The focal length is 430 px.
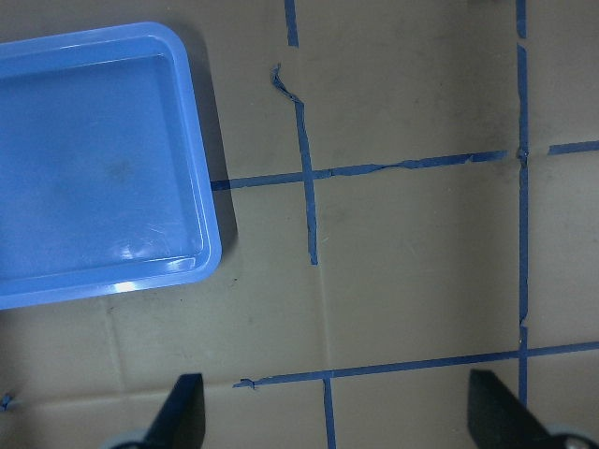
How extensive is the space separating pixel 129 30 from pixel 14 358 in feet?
1.316

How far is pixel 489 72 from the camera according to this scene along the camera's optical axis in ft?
1.496

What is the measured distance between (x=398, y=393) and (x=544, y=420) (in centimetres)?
19.0

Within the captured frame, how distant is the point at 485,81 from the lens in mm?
458

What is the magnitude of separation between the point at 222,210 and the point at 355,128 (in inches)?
6.69

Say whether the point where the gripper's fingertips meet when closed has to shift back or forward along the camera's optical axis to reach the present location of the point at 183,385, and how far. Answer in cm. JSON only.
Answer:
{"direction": "back", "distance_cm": 2.6}

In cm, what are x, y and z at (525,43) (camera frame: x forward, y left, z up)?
(45.1, -23.1, 18.7)

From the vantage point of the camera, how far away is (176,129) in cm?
46.1

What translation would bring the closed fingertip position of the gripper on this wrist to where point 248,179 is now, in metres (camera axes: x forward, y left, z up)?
(0.313, 0.073, 0.107)

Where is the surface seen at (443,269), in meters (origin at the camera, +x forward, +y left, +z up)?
(0.497, -0.158, -0.055)

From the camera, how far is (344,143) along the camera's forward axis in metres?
0.467

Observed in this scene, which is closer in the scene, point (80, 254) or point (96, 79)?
point (96, 79)

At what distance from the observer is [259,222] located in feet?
1.582

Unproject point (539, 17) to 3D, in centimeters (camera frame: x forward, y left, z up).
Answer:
(44.6, -24.3, 21.2)

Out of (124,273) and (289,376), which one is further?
(289,376)

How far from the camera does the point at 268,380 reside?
520 mm

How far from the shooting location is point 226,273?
1.617 feet

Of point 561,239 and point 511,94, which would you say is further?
point 561,239

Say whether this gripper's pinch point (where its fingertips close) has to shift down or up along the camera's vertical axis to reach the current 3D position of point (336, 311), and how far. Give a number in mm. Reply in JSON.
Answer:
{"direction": "down", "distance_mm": 45}

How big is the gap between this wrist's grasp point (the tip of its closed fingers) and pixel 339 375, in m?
0.383

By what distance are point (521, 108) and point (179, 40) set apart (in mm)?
361

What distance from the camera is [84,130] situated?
461 millimetres

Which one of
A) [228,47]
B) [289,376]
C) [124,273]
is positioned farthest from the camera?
[289,376]

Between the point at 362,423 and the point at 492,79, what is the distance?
427 mm

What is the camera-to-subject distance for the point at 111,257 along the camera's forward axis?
0.488 m

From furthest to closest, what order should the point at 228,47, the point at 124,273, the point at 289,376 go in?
the point at 289,376 > the point at 124,273 > the point at 228,47

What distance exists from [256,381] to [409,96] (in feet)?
1.216
